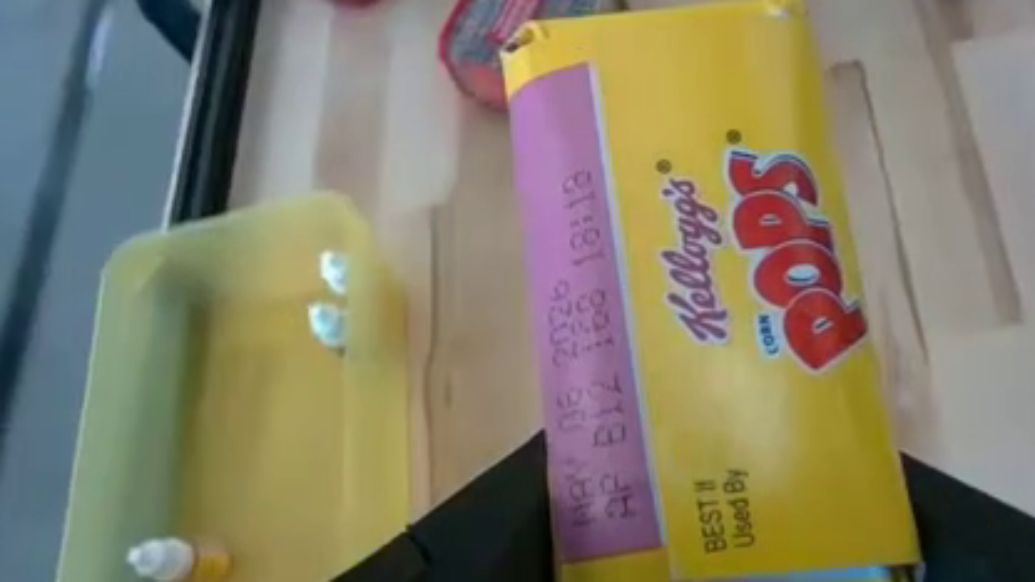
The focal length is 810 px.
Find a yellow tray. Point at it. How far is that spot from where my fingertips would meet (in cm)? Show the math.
Where the fingertips would meet: pixel (711, 469), depth ~ 11.0 cm
Yellow tray: pixel (245, 421), depth ~ 40.9 cm
Forward = object depth - fingertip depth = 40.9 - 11.0 = 29.9 cm
Right of the fingertips ~ -21.0 cm
Down from the fingertips ~ 2.9 cm
Straight-line distance = sqrt(forward**2 + right**2 + down**2) = sqrt(29.9**2 + (-21.0)**2 + 2.9**2) = 36.7 cm
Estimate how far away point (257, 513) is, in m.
0.388
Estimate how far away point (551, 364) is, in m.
0.093
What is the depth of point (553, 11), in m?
0.412
